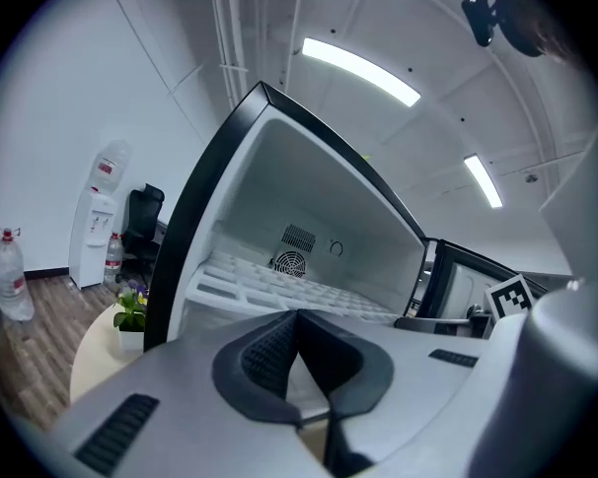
greater camera distance (pixel (340,237), pixel (400,130)): Pixel (400,130)
greater camera distance (pixel (330,181), pixel (202,250)): Pixel (330,181)
greater camera distance (pixel (363,255), pixel (376,127)): Pixel (376,127)
